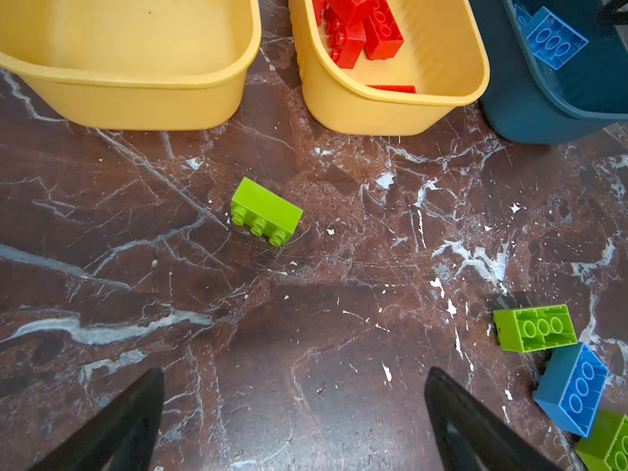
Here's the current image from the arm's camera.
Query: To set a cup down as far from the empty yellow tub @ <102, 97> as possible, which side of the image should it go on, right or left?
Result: Right
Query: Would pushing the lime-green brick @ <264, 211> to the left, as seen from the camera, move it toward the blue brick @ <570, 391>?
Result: No
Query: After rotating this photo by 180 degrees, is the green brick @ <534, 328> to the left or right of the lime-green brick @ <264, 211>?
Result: Left
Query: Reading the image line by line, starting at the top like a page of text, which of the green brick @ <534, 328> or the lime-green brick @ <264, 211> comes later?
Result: The green brick
